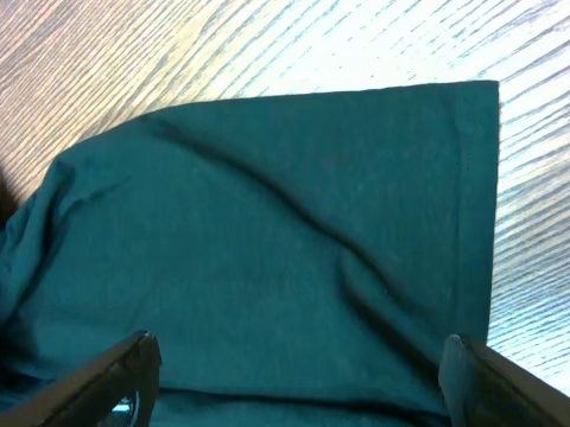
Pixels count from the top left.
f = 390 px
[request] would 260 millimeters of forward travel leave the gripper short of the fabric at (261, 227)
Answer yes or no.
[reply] No.
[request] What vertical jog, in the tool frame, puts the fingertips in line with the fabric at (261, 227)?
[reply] Down by 38 millimeters.
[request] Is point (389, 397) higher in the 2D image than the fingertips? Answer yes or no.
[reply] No.
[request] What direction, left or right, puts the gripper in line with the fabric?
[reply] left
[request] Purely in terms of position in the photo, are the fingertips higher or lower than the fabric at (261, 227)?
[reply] Lower.
